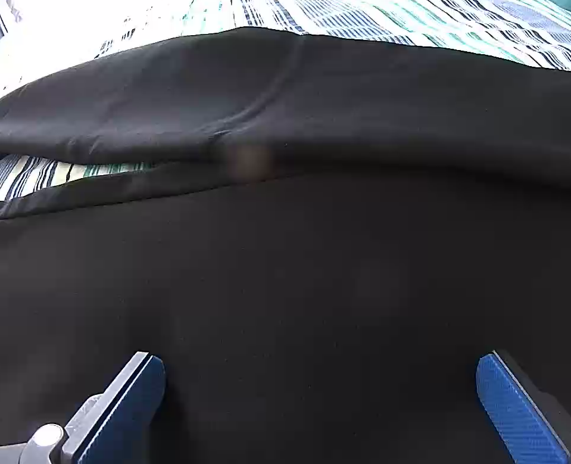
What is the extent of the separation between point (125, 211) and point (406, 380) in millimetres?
136

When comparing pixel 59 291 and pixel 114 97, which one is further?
pixel 114 97

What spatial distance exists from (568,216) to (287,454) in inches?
5.56

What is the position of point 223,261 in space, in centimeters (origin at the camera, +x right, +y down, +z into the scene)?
(-2.2, 1.0, 13.1)

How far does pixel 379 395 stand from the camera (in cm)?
9.6

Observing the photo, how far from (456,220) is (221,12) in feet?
1.360

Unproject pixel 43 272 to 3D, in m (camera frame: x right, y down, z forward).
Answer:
(-0.115, 0.017, 0.145)

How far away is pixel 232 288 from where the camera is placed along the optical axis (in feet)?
0.407

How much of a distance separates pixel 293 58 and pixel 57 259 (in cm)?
18.4

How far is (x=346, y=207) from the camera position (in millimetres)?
139

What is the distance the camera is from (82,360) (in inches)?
4.61

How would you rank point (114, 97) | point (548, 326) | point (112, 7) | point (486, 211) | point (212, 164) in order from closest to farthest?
point (548, 326) → point (486, 211) → point (212, 164) → point (114, 97) → point (112, 7)

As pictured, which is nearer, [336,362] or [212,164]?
[336,362]

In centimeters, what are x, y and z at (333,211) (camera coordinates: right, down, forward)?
(1.8, -0.8, 13.9)

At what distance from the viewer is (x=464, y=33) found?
25.7cm

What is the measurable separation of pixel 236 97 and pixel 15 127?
211mm

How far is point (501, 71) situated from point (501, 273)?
5.79 inches

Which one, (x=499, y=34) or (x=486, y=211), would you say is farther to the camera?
(x=499, y=34)

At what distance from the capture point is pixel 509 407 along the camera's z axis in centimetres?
7.4

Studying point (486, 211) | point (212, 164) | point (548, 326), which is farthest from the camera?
point (212, 164)

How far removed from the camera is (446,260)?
119mm

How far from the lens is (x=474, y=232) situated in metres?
0.124

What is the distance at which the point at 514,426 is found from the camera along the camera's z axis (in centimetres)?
7.0
